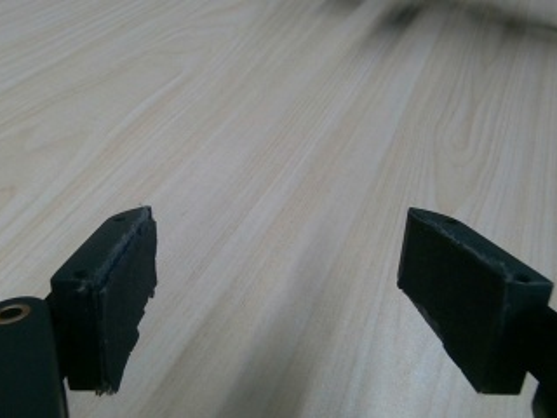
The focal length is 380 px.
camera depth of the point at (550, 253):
0.18 m
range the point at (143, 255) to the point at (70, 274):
0.02 m
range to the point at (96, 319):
0.06 m
